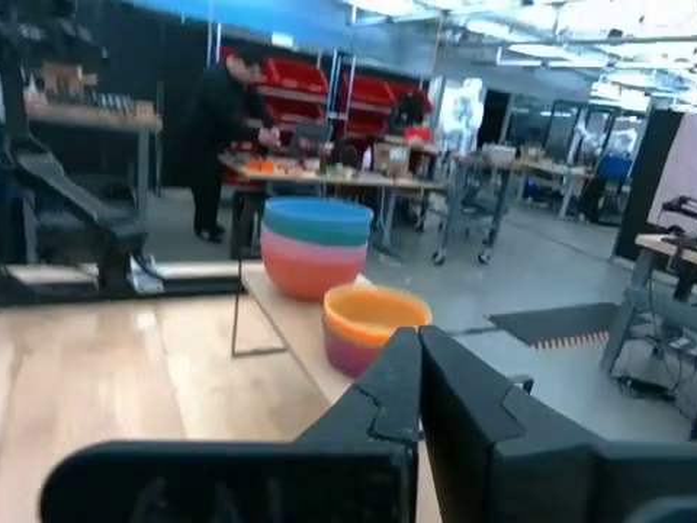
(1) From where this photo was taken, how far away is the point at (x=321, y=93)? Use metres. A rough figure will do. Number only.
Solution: 4.7
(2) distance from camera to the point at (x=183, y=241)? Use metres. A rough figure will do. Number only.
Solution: 3.6
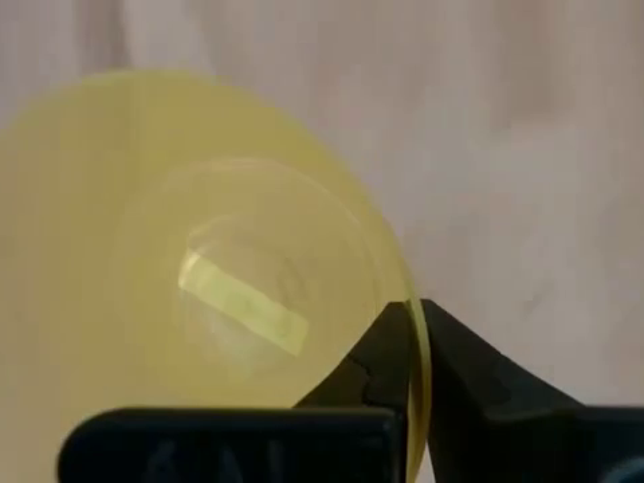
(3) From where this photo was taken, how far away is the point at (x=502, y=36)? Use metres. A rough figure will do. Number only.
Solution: 0.2
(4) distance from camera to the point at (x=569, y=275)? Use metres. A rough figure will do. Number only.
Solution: 0.2
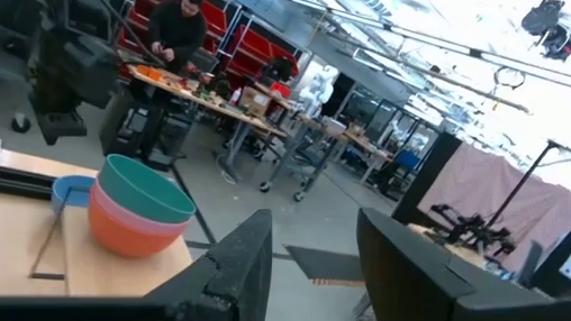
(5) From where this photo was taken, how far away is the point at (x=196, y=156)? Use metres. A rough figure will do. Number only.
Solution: 4.0
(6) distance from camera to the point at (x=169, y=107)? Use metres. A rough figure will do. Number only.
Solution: 3.1
